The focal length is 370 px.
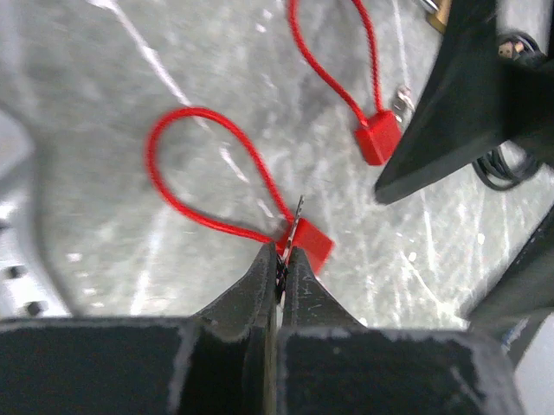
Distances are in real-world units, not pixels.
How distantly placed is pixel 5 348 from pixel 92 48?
0.657 ft

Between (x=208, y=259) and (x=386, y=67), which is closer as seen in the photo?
(x=208, y=259)

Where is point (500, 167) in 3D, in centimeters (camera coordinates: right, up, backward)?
(22.7, 4.1, -36.2)

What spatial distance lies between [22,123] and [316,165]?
173 mm

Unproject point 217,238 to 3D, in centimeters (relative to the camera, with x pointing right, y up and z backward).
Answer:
(-3.7, -1.9, -24.1)

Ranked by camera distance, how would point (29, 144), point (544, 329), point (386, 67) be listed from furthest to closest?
point (544, 329), point (386, 67), point (29, 144)

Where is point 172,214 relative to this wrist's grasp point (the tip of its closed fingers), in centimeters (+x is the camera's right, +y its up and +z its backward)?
(-6.6, 1.4, -7.6)

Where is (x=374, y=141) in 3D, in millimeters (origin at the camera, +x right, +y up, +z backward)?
(72, 49, -270)

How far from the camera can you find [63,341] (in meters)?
0.03

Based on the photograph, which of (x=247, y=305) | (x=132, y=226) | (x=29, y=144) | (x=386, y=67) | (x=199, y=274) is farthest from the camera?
(x=386, y=67)

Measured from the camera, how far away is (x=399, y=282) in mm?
328

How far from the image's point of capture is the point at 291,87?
0.833 feet

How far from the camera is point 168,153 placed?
22.1 cm

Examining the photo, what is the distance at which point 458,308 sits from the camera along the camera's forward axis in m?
0.38

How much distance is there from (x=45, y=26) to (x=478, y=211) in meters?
0.38

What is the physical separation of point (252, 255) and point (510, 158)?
31.7 cm

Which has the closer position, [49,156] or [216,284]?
[49,156]

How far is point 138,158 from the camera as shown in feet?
0.70

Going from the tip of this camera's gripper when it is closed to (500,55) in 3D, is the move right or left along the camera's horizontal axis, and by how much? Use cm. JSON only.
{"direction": "right", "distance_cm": 9.7}

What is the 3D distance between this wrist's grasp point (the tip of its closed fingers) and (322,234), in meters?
0.11

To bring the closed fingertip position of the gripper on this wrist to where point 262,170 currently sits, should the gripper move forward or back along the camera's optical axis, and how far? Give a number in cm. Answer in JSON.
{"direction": "forward", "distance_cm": 9.6}

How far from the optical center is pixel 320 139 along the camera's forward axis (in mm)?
270

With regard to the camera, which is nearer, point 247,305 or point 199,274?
point 247,305

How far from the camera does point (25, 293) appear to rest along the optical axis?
7.68 inches

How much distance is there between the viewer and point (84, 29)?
0.19 meters

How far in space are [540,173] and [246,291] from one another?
18.52 inches

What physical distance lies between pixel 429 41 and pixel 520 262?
0.26 metres
